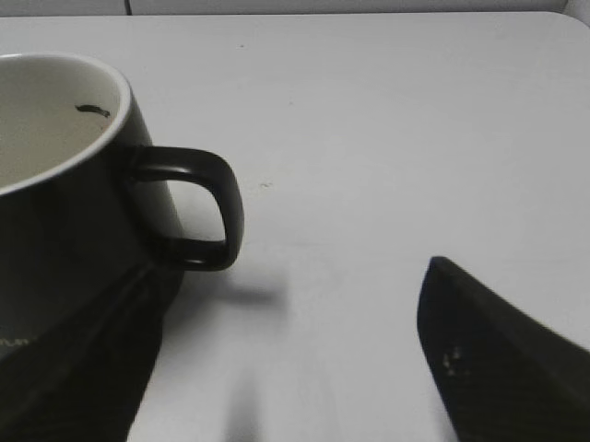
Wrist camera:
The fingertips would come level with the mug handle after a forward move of 1.4 inches.
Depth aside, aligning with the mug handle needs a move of 1.1 inches to the left and 1.0 inches up.
